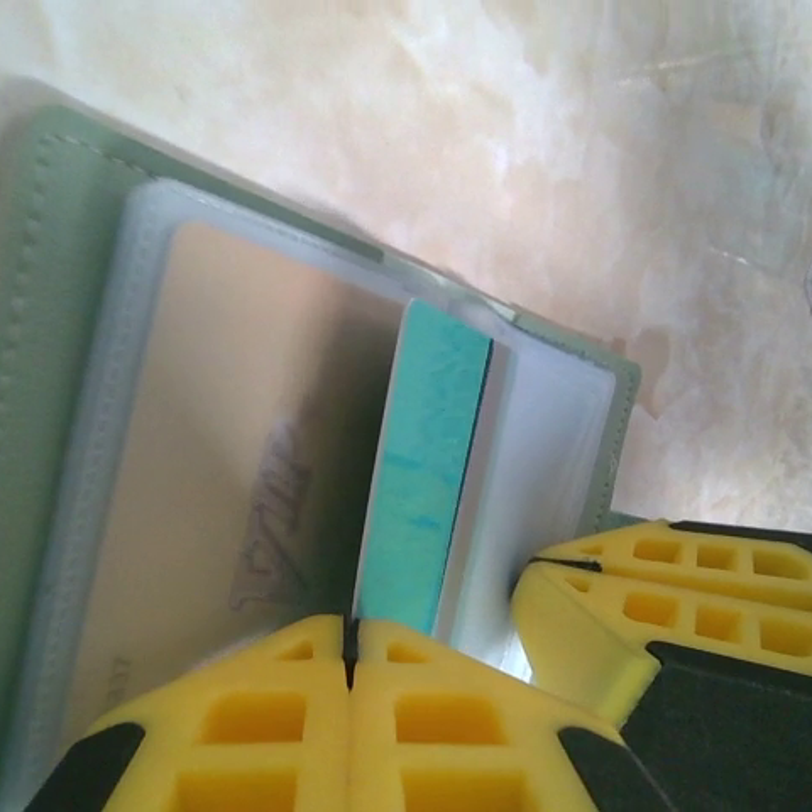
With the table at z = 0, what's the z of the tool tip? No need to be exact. ~24 millimetres
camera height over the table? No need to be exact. ~85 millimetres
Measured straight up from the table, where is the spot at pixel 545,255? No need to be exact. ~0 millimetres
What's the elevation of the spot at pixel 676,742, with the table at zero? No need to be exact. ~51 millimetres
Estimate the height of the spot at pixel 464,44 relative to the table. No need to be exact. ~0 millimetres
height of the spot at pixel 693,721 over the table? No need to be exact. ~53 millimetres
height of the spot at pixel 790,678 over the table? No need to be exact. ~64 millimetres
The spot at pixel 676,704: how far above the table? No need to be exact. ~50 millimetres
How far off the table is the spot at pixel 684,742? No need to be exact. ~52 millimetres
